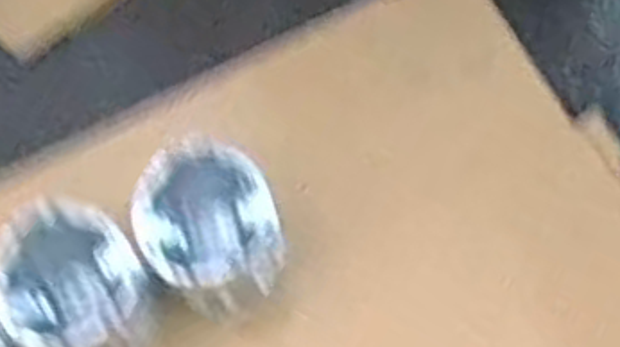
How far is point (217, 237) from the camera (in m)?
0.75
